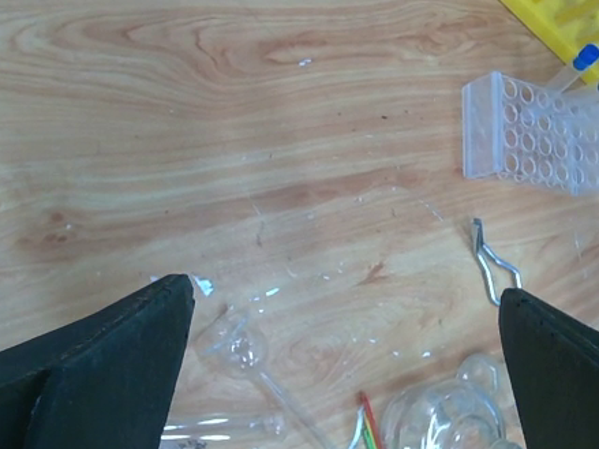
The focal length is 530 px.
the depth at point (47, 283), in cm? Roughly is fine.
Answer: about 28 cm
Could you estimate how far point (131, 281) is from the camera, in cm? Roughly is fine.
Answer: about 30 cm
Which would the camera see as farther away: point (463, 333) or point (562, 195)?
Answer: point (562, 195)
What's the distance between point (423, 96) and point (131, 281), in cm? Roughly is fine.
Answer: about 24 cm
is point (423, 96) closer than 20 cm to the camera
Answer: no
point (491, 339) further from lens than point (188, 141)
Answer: yes
